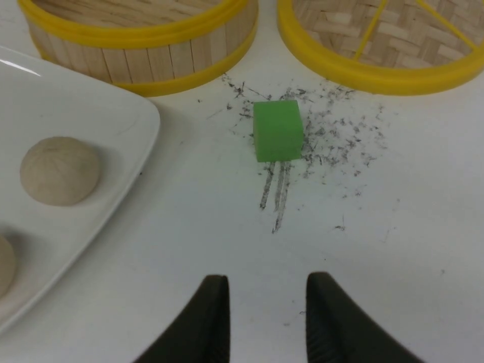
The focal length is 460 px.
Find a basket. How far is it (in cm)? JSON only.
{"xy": [154, 46], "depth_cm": 36.6}
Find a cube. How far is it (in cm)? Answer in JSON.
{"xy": [277, 117], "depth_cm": 34.6}
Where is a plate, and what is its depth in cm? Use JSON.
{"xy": [2, 100], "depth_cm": 39.4}
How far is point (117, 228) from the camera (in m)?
0.329
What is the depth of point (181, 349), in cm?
8.1
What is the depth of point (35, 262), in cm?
30.7
